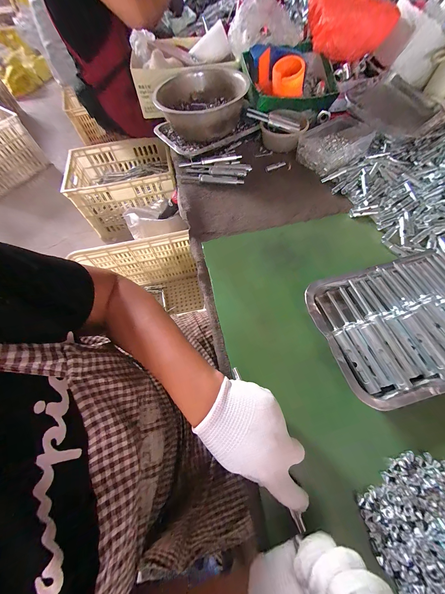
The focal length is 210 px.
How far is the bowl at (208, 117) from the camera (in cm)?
53.6
